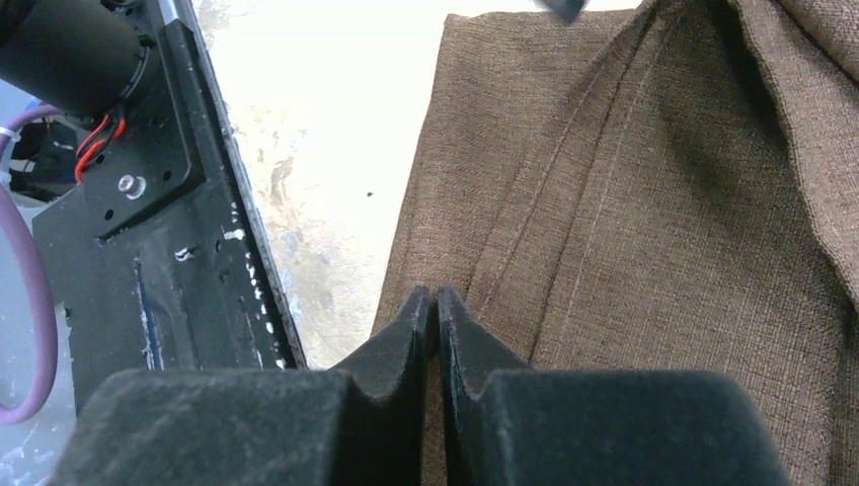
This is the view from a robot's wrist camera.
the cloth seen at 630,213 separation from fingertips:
7.3 cm
